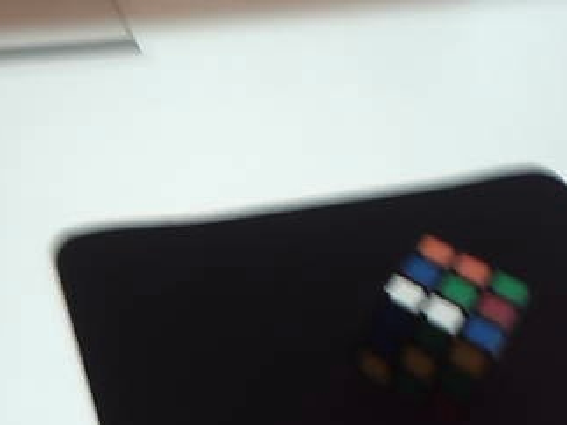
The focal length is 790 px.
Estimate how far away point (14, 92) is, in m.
0.595
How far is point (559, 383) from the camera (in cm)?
43.3
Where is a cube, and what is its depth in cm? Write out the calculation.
Position in the image: (448, 313)
Edges: (406, 393), (475, 257)
Apparent span = sqrt((475 - 406)^2 + (393 - 257)^2) = 153 px
Physical span ≈ 7.9 cm
Depth = focal length * physical span / apparent span = 790 * 7.9 / 153 = 40.8 cm
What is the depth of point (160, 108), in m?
0.598
